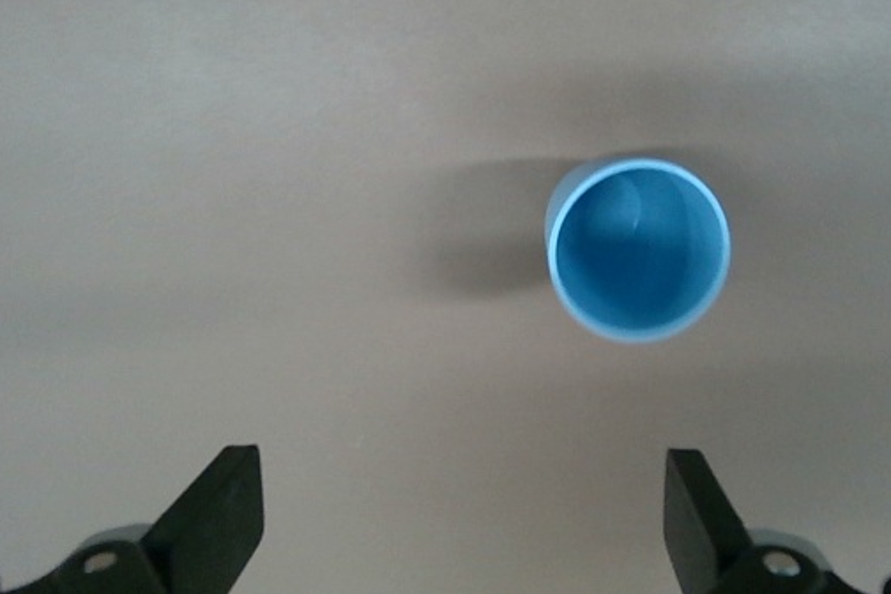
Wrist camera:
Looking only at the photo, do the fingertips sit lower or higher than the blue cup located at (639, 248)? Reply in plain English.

The fingertips are lower in the photo.

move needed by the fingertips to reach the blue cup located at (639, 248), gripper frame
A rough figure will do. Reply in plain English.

0.08 m to the right, 0.03 m up and 0.22 m forward from the fingertips.

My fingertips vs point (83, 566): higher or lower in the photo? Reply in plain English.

In the photo, the fingertips appear higher than point (83, 566).

